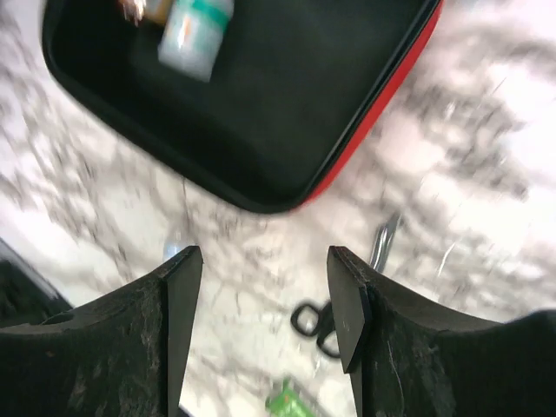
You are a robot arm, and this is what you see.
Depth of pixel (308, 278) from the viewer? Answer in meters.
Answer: approximately 0.318 m
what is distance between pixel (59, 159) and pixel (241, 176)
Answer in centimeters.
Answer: approximately 22.8 cm
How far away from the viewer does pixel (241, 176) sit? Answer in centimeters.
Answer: approximately 30.7 cm
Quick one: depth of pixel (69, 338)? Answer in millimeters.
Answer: approximately 54 mm
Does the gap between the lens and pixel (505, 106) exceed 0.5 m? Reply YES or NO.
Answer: NO
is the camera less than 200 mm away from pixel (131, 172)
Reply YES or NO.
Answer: NO
